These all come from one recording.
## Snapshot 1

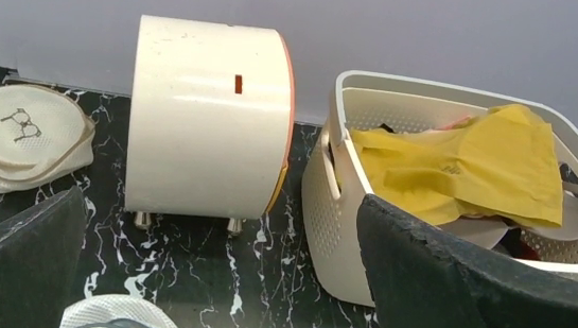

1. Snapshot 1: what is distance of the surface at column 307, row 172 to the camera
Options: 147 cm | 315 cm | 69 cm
69 cm
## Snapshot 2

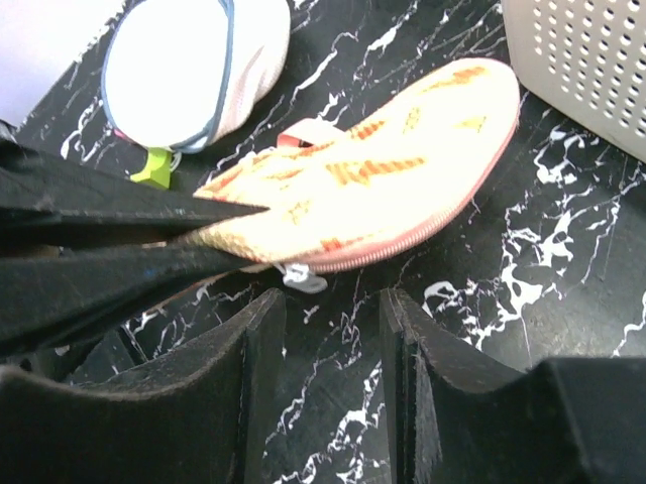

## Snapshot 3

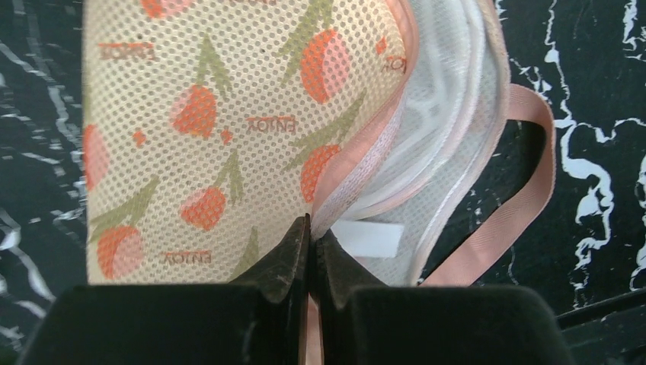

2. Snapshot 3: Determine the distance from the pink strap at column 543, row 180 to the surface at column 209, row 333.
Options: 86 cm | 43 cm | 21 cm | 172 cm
21 cm
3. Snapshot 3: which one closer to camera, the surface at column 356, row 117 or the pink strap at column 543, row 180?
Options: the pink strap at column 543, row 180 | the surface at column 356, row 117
the surface at column 356, row 117
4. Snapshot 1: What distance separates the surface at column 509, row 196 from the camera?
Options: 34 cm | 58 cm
58 cm
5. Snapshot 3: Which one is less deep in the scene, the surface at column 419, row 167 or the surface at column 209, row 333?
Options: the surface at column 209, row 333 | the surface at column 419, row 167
the surface at column 209, row 333
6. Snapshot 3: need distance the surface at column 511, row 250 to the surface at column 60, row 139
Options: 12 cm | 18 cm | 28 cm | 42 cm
28 cm
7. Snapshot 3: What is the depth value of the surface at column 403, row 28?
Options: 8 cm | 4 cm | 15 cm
15 cm
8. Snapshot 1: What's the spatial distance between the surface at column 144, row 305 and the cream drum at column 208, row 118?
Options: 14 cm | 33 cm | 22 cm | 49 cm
22 cm
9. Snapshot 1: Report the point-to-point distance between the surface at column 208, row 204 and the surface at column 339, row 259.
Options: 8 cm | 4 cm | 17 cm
17 cm
